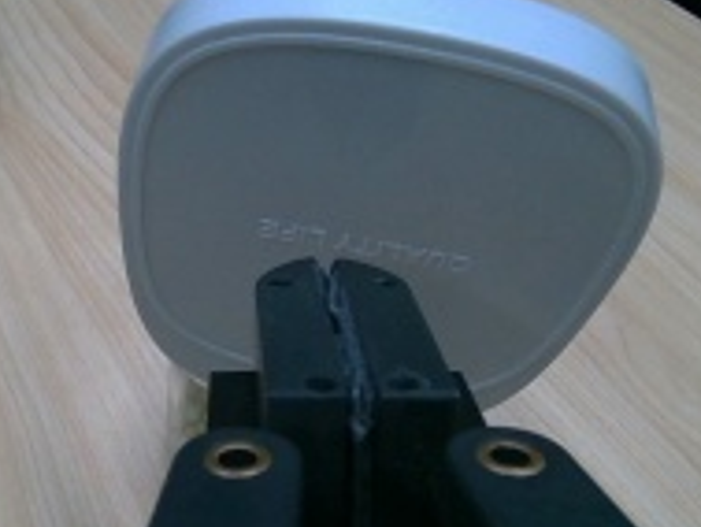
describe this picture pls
A black gripper is positioned at a pale, rounded plastic piece with embossed lettering, over a light wood-grain surface.
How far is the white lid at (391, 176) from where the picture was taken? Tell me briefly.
12.5 cm.
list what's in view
A pale rounded plastic object with raised lettering, a black two-jaw gripper and a light wood-grain surface.
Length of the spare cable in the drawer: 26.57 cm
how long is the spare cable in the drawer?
The spare cable in the drawer is 26.57 cm long.
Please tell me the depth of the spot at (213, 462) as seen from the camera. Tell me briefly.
Looks like 7.0 cm.
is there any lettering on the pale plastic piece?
Yes, there is.
